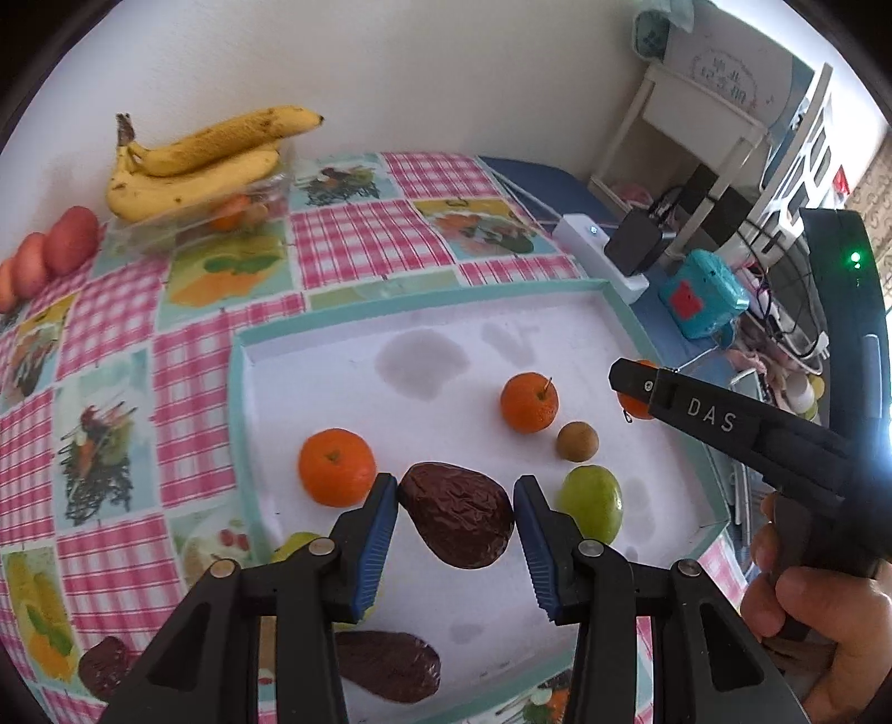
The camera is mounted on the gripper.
### What's the wrinkled dark brown fruit at x=457, y=515's width? I need it in centimeters. Just the number.
4.0

### Is it the white tray or the wrinkled dark brown fruit at x=457, y=515 that's closer to the camera?
wrinkled dark brown fruit

### Find the distance between the small brown fruit at x=577, y=440 and the camera. I need it in centimeters. Just the number.
19.9

### Q: distance between the small brown fruit at x=577, y=440 and the wrinkled dark brown fruit at x=457, y=515? I need it in centimeters. Just the number.
12.2

